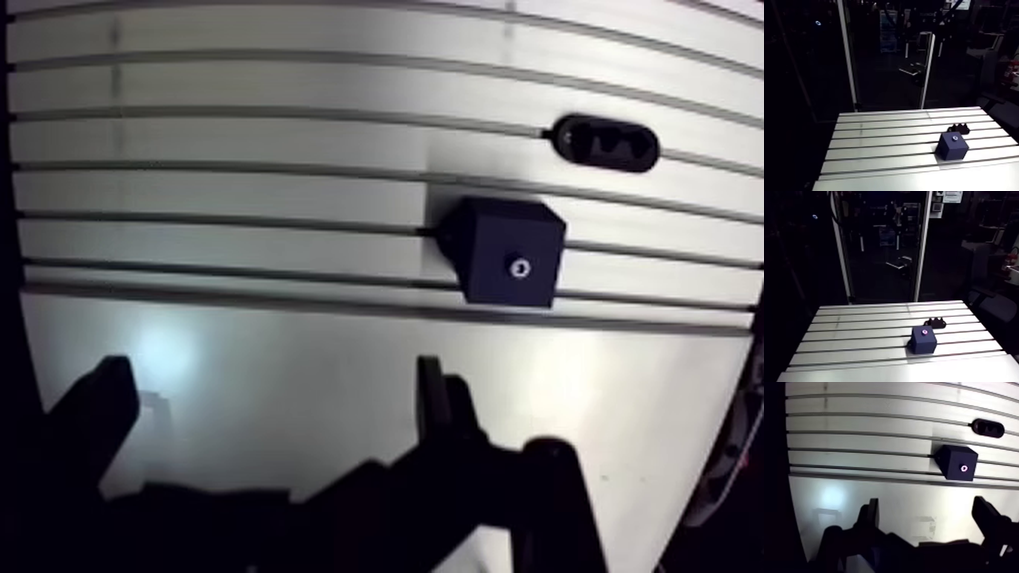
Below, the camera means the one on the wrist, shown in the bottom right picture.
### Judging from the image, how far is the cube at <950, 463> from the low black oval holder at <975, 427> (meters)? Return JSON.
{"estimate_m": 0.133}

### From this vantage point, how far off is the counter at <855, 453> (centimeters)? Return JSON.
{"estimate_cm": 51.6}

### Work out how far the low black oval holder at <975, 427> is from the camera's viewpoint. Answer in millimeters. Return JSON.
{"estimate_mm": 477}

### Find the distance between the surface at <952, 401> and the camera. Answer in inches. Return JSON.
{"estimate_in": 18.2}

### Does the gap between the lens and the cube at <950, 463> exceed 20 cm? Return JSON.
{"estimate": true}

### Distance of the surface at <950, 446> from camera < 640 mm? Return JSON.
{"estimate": true}

